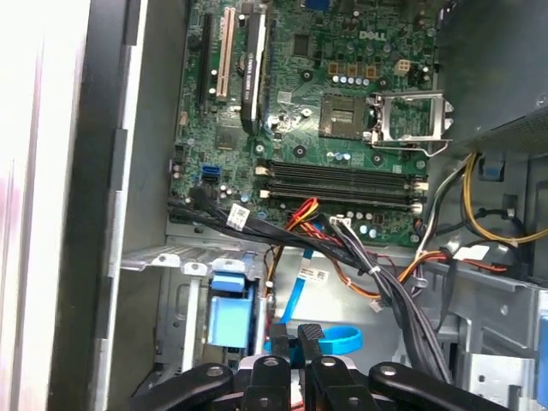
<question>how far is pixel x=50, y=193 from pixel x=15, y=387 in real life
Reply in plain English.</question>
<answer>Measured in 3D, the distance from pixel x=15, y=387 to pixel x=50, y=193 is 19.7 centimetres.</answer>
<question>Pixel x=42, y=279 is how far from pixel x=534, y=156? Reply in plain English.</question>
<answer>The Euclidean distance from pixel x=534, y=156 to pixel x=42, y=279 measures 49.3 centimetres.</answer>
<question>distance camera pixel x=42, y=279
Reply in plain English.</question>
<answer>Pixel x=42, y=279 sits 34.0 centimetres from the camera.</answer>
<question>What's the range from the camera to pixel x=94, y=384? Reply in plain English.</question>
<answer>In camera coordinates, pixel x=94, y=384 has a depth of 17.0 centimetres.</answer>
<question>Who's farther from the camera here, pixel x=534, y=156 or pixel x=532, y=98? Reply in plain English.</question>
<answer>Between pixel x=534, y=156 and pixel x=532, y=98, the object deeper in the scene is pixel x=534, y=156.</answer>
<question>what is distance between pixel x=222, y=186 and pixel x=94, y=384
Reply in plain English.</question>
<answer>distance from pixel x=222, y=186 to pixel x=94, y=384 is roughly 18.8 centimetres</answer>
